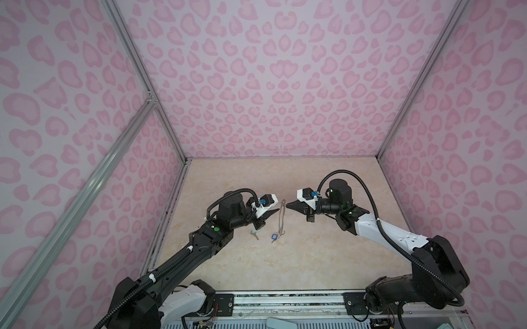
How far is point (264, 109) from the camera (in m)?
1.034
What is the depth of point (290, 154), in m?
1.264
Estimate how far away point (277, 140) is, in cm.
117.6
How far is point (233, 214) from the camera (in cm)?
60.6
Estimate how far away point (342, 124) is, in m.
1.104
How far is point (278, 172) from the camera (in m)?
1.172
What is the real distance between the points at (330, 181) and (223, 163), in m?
0.732
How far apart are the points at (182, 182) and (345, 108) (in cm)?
95.1
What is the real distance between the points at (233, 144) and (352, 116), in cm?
67.1
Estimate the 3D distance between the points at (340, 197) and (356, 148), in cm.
69.0
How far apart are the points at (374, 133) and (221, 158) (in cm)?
89.6
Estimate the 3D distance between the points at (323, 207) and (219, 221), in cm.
34.3
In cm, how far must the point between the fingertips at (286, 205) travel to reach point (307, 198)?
12.5
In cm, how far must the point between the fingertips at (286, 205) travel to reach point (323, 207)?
13.4
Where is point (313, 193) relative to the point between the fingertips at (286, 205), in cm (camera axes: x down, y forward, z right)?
-5.5, -11.3, 7.5
